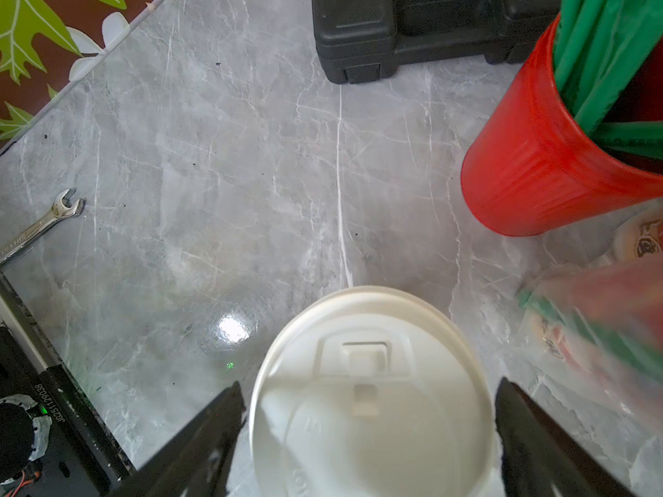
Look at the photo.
Operator: Can you see if the wrench is left of the fingertips?
Robot: Yes.
Operator: What forward distance along the approach axis separates the fingertips from the wrench?
Robot: 21.9 cm.
